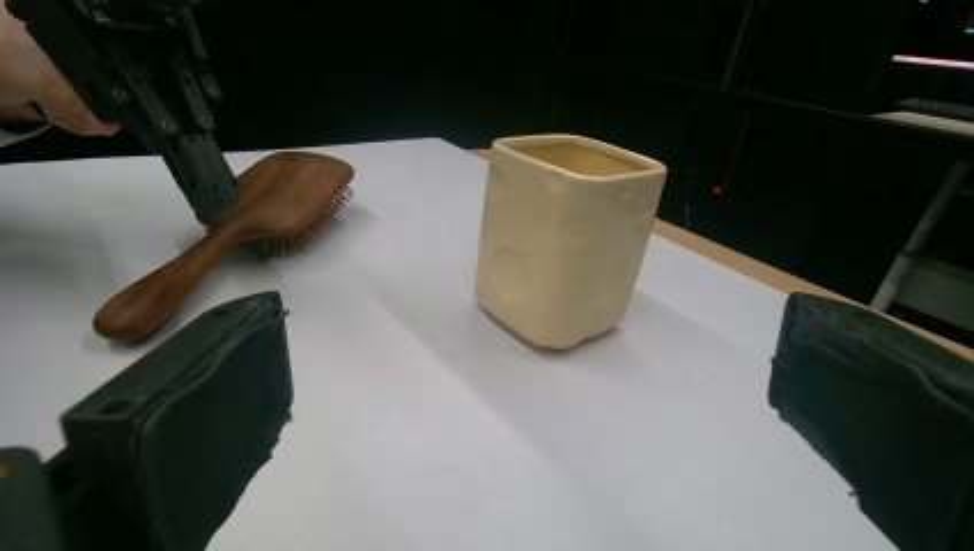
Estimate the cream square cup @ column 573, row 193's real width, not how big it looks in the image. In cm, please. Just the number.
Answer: 9.8
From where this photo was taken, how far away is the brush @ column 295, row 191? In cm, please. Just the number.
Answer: 37.2
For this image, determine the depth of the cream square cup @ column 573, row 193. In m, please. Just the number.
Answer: 0.246
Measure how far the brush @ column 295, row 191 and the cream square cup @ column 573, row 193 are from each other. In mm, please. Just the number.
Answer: 225
